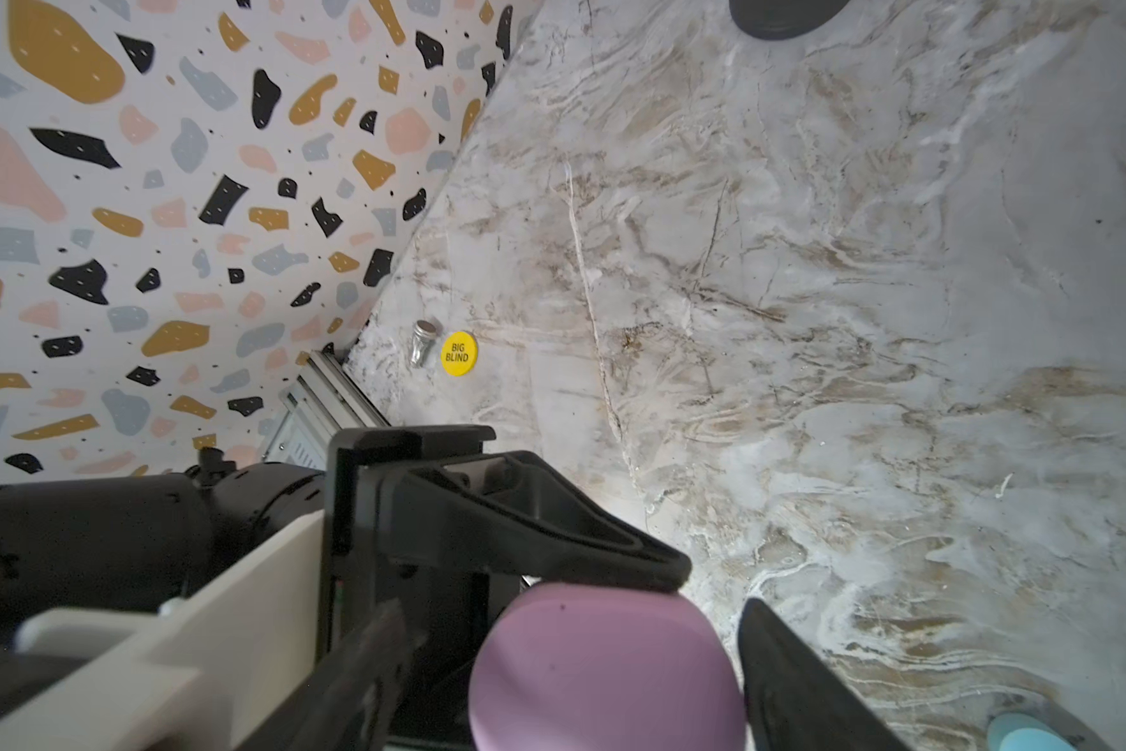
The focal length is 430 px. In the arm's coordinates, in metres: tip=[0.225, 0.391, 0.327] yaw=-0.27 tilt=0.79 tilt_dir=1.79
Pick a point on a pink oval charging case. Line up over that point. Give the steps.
Pink oval charging case: pixel (604, 677)
Where the gripper would land: (573, 624)
Offset right in the picture ~ 0.009 m
Offset up in the picture ~ -0.007 m
Picture right, in the arm's axes = (cos(yaw), sin(yaw)) = (cos(-0.27), sin(-0.27)) = (0.964, -0.267)
Picture up, in the arm's axes = (-sin(yaw), cos(yaw)) = (0.267, 0.964)
Move = offset right * picture right + offset up * picture up = 0.009 * (0.964, -0.267) + (-0.007) * (0.267, 0.964) = (0.007, -0.009) m
Target = tip + move = (0.225, 0.391) + (0.007, -0.009) = (0.232, 0.382) m
Length of the move = sqrt(0.007**2 + (-0.009)**2) = 0.011 m
Lined up before moving (within 0.02 m)? 0.011 < 0.02, so yes
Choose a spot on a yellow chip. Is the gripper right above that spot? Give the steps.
Yellow chip: pixel (458, 354)
Where the gripper would land: (573, 624)
Offset right in the picture ~ -0.288 m
Offset up in the picture ~ 0.164 m
Picture right, in the arm's axes = (cos(yaw), sin(yaw)) = (cos(-0.27), sin(-0.27)) = (0.964, -0.267)
Picture up, in the arm's axes = (-sin(yaw), cos(yaw)) = (0.267, 0.964)
Move = offset right * picture right + offset up * picture up = -0.288 * (0.964, -0.267) + 0.164 * (0.267, 0.964) = (-0.234, 0.235) m
Target = tip + move = (0.225, 0.391) + (-0.234, 0.235) = (-0.009, 0.626) m
Length of the move = sqrt((-0.234)**2 + 0.235**2) = 0.332 m
Lined up (within 0.02 m)? 0.332 >= 0.02, so no
